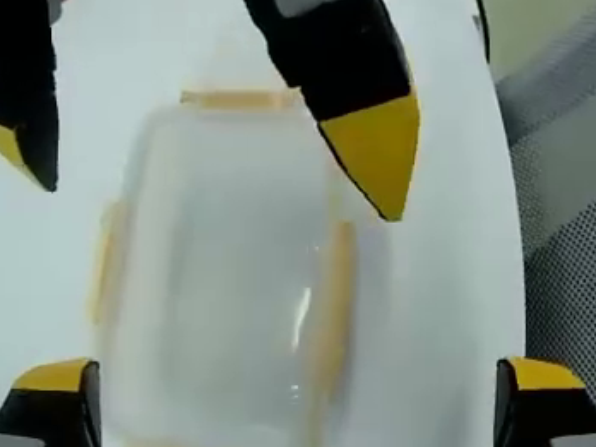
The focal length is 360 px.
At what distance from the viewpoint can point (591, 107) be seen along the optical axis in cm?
17.2

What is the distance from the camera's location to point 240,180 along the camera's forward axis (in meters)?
0.24

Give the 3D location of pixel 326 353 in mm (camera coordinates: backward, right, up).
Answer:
(-207, 16, -77)

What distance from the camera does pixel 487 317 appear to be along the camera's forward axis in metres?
0.20

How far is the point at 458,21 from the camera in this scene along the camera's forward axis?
255 millimetres

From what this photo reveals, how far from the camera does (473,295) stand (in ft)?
0.66

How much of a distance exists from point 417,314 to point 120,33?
1.206ft

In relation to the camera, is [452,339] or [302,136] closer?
[452,339]

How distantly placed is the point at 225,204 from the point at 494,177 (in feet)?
0.60

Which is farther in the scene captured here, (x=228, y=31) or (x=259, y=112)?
(x=228, y=31)

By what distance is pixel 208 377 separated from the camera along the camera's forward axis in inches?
8.33

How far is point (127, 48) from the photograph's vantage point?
29.5 centimetres

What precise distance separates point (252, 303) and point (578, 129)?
247 mm

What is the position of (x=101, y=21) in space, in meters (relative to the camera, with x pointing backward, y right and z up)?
(-0.317, -0.223, 0.219)

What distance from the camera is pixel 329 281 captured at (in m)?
0.22

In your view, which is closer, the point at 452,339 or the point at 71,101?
the point at 452,339

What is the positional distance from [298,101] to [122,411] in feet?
0.85
